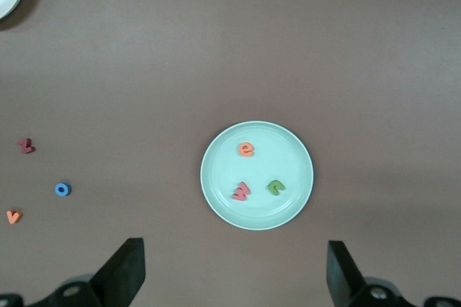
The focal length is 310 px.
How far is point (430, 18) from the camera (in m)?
0.521
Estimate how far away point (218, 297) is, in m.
0.608
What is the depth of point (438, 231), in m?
0.575
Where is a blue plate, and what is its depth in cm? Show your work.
Position in the image: (279, 162)
Endpoints: (201, 176), (312, 176)
Size in pixels = 312 - 201 = 111 px
Real size ≈ 19.7 cm
Depth = focal length * real size / size in pixels = 310 * 19.7 / 111 = 55.0 cm
